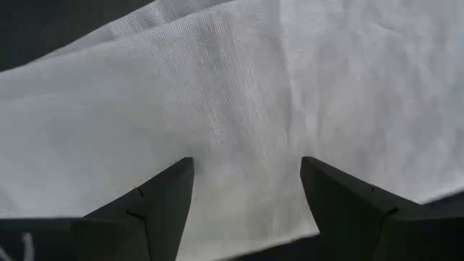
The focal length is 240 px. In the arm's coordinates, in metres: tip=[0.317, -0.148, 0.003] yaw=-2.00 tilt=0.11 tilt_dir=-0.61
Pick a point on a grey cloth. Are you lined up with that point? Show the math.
Grey cloth: pixel (239, 94)
Going straight down, the gripper lands at: (251, 166)
Offset right in the picture ≈ -0.007 m
Offset up in the picture ≈ 0.034 m
Picture right, in the arm's axes = (cos(yaw), sin(yaw)) = (cos(-2.00), sin(-2.00)) = (-0.416, -0.909)
Picture up, in the arm's axes = (-sin(yaw), cos(yaw)) = (0.909, -0.416)
Move = offset right × picture right + offset up × picture up = -0.007 × (-0.416, -0.909) + 0.034 × (0.909, -0.416) = (0.034, -0.008) m
Target = tip + move = (0.317, -0.148) + (0.034, -0.008) = (0.351, -0.156) m
Distance to move = √(0.034² + (-0.008)²) = 0.035 m
Lined up (within 0.02 m)? 0.035 ≥ 0.02, so no
